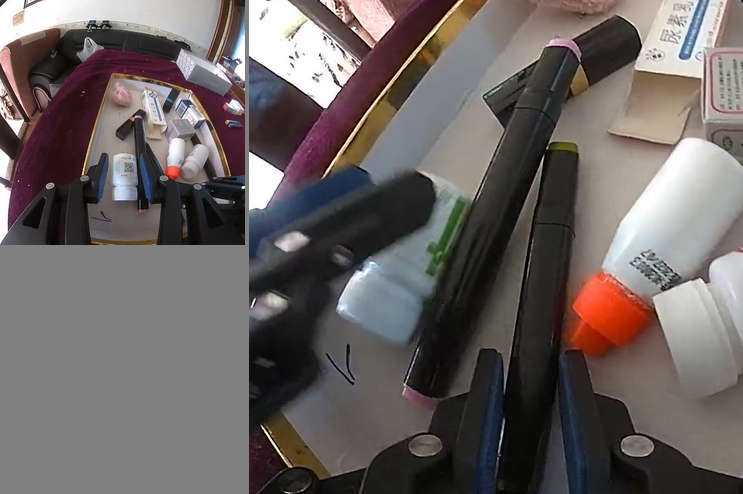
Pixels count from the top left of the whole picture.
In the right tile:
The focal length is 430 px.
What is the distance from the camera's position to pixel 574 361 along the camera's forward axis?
0.356 ft

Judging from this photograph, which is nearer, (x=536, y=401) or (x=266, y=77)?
(x=536, y=401)

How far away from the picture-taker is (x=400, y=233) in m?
0.120

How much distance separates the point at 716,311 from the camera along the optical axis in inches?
3.42

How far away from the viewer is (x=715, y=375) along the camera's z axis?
86 mm

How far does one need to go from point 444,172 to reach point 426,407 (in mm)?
101

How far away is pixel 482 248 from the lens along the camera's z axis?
142mm

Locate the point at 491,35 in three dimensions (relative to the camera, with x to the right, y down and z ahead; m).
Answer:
(-0.003, -0.108, 0.202)

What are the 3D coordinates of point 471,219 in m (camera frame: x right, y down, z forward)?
(-0.008, -0.009, 0.145)

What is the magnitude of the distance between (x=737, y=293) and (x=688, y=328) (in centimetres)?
1.4

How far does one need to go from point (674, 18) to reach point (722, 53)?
0.047 m

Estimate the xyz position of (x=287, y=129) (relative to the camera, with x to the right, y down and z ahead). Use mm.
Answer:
(-296, -167, 543)

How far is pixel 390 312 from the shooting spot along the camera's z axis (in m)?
0.138

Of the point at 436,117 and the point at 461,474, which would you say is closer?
the point at 461,474

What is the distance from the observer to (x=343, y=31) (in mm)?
592

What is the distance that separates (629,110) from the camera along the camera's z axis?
0.156m

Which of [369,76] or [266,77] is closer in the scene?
[369,76]

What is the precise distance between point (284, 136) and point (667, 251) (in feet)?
1.902

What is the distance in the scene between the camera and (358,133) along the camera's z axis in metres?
0.169

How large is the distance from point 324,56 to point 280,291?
64.81 inches

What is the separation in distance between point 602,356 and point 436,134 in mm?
130

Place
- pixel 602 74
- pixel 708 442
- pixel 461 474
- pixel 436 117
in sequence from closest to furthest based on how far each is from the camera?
pixel 461 474
pixel 708 442
pixel 602 74
pixel 436 117

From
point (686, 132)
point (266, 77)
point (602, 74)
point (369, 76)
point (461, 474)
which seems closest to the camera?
point (461, 474)
